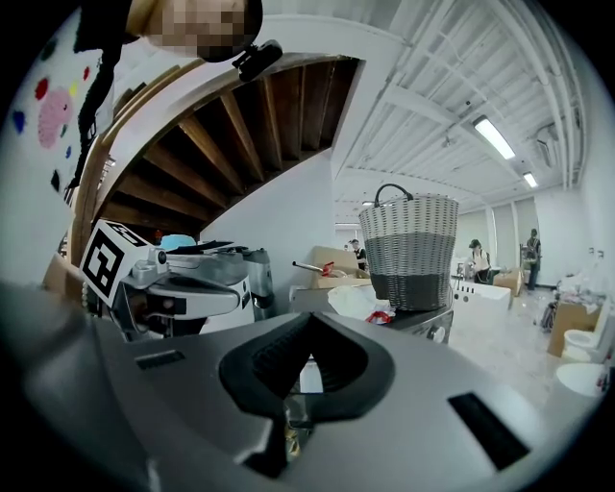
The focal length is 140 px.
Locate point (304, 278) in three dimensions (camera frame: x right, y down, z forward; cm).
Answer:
(-8.7, 47.0, 183.2)

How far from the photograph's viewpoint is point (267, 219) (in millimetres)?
1731

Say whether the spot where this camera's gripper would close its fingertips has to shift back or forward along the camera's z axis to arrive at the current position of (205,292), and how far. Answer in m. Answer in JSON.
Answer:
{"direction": "forward", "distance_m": 0.023}

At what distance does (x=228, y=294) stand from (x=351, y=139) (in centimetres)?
195.3

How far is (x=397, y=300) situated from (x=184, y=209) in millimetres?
1777

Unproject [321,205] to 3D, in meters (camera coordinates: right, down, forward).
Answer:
(0.139, -0.488, 1.872)

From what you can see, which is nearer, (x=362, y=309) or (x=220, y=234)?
(x=362, y=309)

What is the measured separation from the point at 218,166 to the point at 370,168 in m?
2.635

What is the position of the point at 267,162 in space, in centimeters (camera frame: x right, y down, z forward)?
(-50.5, -92.4, 152.7)

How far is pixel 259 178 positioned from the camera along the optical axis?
1.588 m

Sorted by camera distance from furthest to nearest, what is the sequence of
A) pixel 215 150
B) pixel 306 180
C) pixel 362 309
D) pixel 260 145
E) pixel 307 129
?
pixel 306 180 > pixel 307 129 > pixel 260 145 > pixel 215 150 > pixel 362 309

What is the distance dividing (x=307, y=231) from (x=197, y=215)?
51.63 inches

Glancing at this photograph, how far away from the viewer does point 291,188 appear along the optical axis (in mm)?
1777

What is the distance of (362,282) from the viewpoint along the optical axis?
1.020m

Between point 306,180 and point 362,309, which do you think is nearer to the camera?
point 362,309

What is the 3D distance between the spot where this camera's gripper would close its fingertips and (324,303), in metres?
0.559

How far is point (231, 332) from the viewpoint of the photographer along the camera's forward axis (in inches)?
2.40

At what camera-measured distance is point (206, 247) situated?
0.545m

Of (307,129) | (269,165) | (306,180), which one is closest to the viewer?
(307,129)

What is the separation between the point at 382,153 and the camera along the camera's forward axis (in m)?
2.044

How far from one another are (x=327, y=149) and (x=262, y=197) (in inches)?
44.96

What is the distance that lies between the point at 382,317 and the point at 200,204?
1854 millimetres

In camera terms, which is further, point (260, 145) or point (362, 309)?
point (260, 145)

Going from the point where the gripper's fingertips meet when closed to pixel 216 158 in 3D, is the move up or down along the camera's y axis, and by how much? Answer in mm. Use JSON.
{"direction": "up", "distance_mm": 731}

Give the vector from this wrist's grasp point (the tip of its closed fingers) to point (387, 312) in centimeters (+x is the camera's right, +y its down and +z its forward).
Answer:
(27.1, 19.1, 32.8)

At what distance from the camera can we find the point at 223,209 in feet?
5.281

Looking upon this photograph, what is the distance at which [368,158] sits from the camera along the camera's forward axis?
222.3 centimetres
